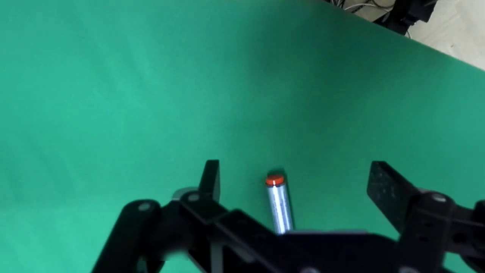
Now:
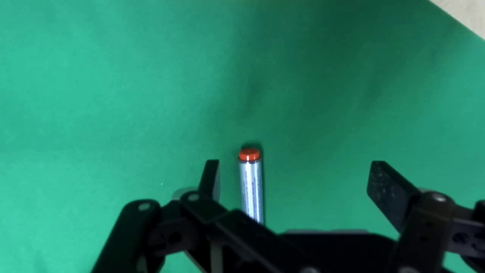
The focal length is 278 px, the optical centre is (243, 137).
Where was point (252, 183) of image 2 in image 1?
[280, 204]
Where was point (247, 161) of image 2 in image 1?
[273, 185]
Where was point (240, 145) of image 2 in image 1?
[266, 172]
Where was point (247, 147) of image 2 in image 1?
[272, 173]
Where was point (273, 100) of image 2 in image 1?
[289, 131]
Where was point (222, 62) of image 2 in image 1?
[243, 105]
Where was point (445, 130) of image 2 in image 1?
[448, 139]
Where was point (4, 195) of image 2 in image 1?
[74, 237]
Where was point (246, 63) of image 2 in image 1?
[263, 104]
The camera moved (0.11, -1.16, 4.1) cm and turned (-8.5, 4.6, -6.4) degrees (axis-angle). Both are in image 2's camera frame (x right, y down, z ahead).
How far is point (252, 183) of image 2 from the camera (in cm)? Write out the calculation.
Match in image 1: (280, 204)
Lens distortion: small
Corrected for the turn = (280, 204) rotated by (8.5, -4.6, 6.4) degrees = (252, 164)
Shift in y = 164 - 183 = -19 px
Pixels from centre = 164 - 137 = 27 px
Depth = (focal length · move down - pixels from centre · move ahead) / shift = (278 · (-1.16) - 27 · 4.1) / (-19) = (-322.48 - 110.7) / (-19) = -433.18 / (-19) = 22.8 cm
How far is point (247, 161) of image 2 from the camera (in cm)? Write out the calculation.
Match in image 1: (273, 185)
Lens distortion: small
Corrected for the turn = (273, 185) rotated by (8.5, -4.6, 6.4) degrees = (247, 145)
Shift in y = 145 - 161 = -16 px
Pixels from centre = 145 - 137 = 8 px
Depth = (focal length · move down - pixels from centre · move ahead) / shift = (278 · (-1.16) - 8 · 4.1) / (-16) = (-322.48 - 32.8) / (-16) = -355.28 / (-16) = 22.2 cm
